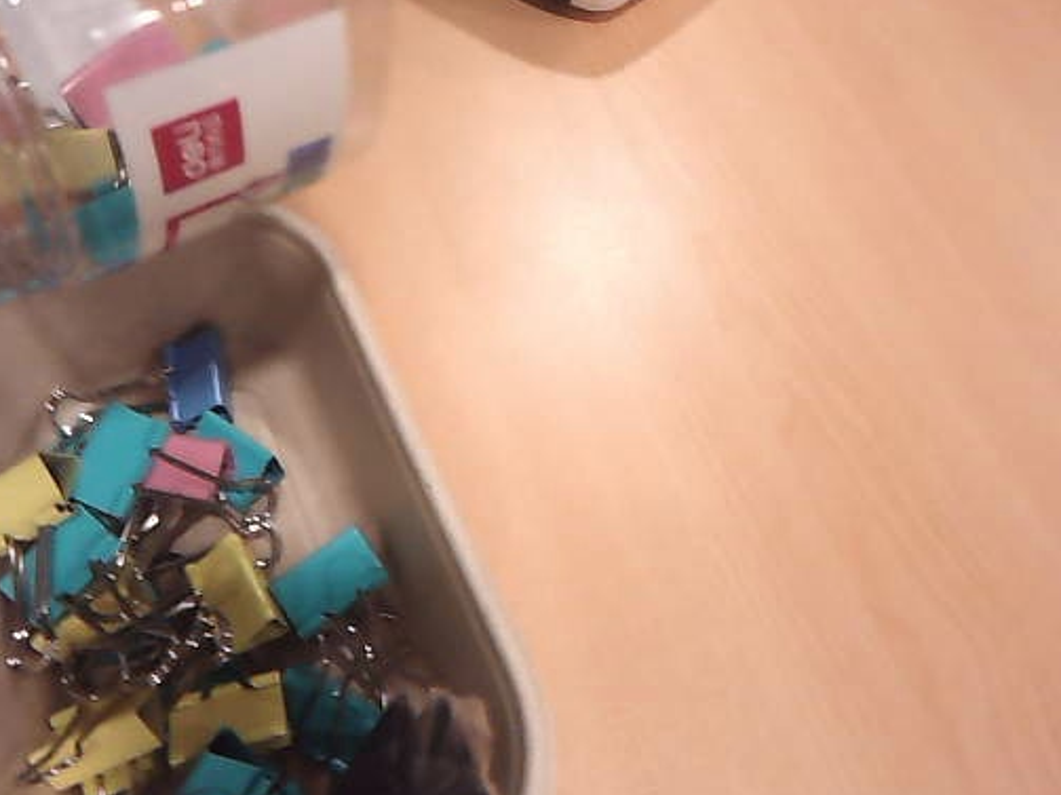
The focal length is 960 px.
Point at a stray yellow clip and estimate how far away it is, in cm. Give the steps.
Pixel: (252, 711)
Opposite edges: (170, 727), (284, 708)
Size in pixels = sqrt((284 - 170)^2 + (727 - 708)^2) = 116 px
Actual size ≈ 2.5 cm
Depth = focal length * actual size / size in pixels = 960 * 2.5 / 116 = 20.7 cm
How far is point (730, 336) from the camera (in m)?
0.289
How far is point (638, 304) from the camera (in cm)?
29.5
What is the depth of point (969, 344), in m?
0.287
